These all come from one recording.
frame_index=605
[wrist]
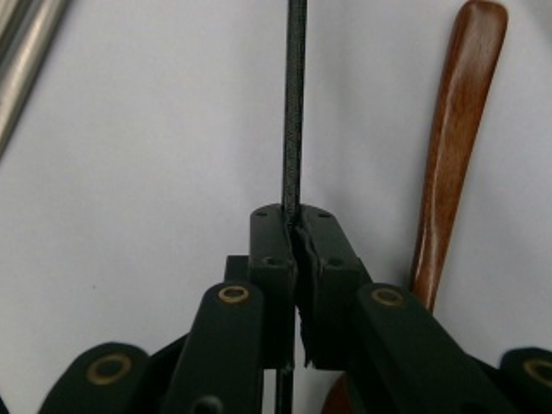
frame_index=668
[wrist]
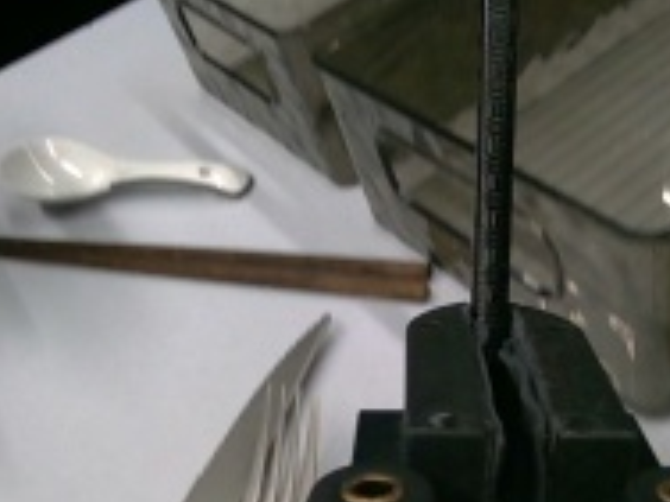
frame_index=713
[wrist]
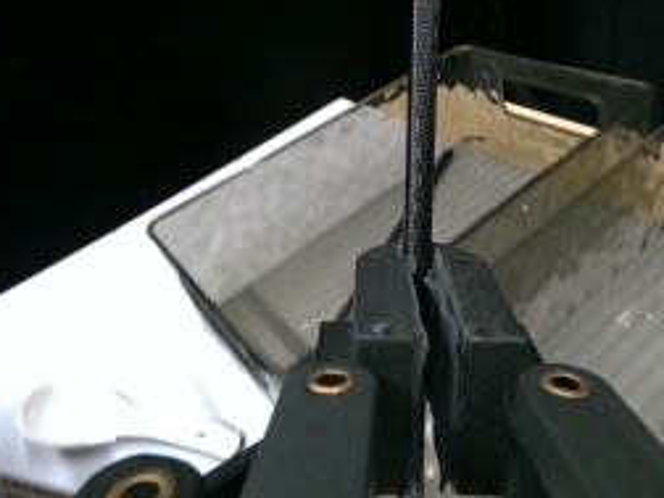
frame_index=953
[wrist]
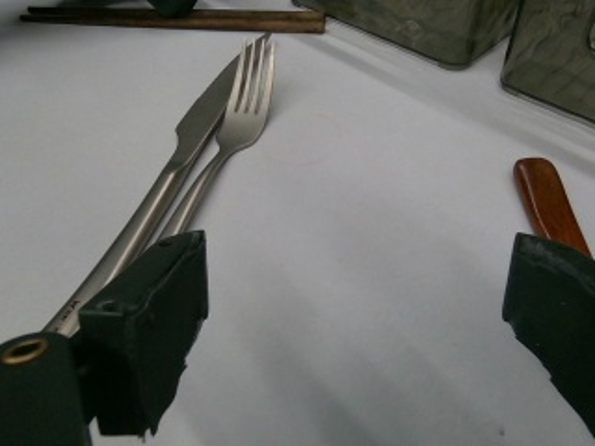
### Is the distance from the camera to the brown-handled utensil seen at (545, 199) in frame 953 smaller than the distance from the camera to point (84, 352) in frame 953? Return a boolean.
false

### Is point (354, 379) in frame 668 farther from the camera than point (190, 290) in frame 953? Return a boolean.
true

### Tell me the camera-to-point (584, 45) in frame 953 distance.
around 6.4 in

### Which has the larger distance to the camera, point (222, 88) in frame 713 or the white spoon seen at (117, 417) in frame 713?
point (222, 88) in frame 713

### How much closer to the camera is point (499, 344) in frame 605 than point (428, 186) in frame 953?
1.6 in

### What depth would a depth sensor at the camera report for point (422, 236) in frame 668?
around 11.1 in

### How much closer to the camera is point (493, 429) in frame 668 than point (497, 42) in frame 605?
2.1 in

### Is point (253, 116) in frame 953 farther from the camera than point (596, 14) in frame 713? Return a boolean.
false

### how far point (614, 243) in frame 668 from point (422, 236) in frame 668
around 4.3 in

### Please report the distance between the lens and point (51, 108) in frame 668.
around 19.3 in

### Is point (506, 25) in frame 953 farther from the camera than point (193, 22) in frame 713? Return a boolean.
false

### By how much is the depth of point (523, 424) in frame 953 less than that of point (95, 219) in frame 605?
0.9 in

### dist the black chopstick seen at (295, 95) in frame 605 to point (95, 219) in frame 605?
around 3.5 in

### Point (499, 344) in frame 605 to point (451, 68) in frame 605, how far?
around 3.6 in

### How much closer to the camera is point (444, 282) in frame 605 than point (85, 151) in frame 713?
26.3 in

